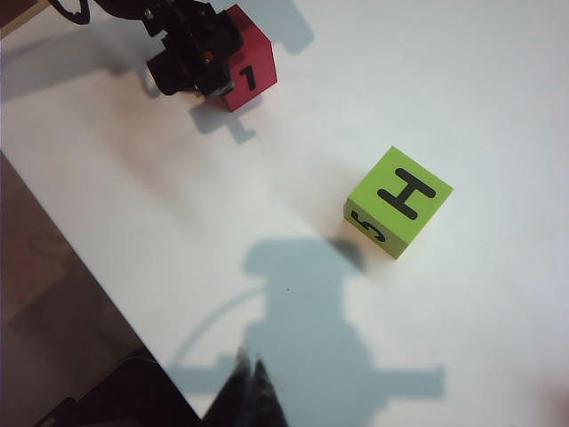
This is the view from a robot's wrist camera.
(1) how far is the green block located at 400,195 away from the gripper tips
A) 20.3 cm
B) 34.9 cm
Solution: A)
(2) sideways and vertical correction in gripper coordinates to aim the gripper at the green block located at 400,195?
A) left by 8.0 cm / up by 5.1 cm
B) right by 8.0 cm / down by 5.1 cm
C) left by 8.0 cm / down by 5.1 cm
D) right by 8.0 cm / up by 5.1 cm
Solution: B)
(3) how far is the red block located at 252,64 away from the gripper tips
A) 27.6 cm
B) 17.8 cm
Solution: A)
